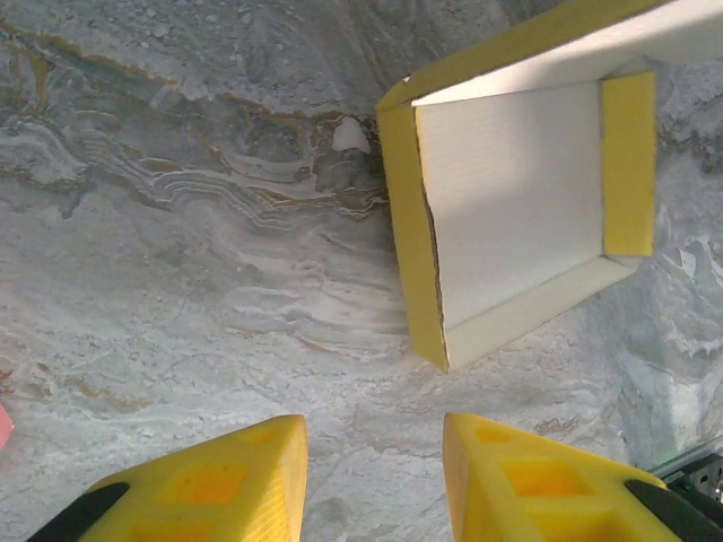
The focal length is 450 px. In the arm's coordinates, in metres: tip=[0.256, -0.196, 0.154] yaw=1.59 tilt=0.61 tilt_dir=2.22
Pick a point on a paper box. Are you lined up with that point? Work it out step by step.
Paper box: at (517, 141)
Spot straight below the gripper: (230, 318)
Error right in the picture ≈ 0.178 m
Error up in the picture ≈ 0.097 m
Picture right, in the arm's axes = (cos(yaw), sin(yaw)) = (cos(1.59), sin(1.59)) = (-0.019, 1.000)
Picture up, in the arm's axes = (-sin(yaw), cos(yaw)) = (-1.000, -0.019)
Move = error right * picture right + error up * picture up = 0.178 * (-0.019, 1.000) + 0.097 * (-1.000, -0.019) = (-0.100, 0.176) m
Goal = tip + move = (0.256, -0.196) + (-0.100, 0.176) = (0.156, -0.020) m
Distance to move = sqrt((-0.100)^2 + 0.176^2) = 0.202 m
Lined up (within 0.02 m)? 0.202 >= 0.02, so no
